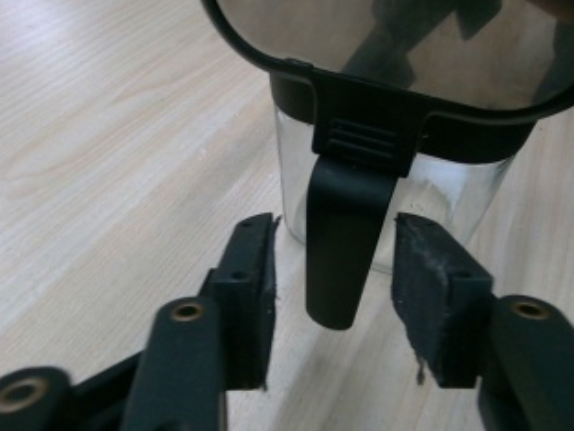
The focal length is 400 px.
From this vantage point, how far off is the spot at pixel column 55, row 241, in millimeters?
about 171mm
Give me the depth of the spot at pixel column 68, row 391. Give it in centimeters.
about 5.8cm
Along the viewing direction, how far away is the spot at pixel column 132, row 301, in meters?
about 0.152m
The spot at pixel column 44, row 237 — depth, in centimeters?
about 17.3cm
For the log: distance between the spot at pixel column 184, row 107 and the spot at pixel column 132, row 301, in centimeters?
about 12.0cm
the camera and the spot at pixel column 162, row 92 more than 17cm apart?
yes
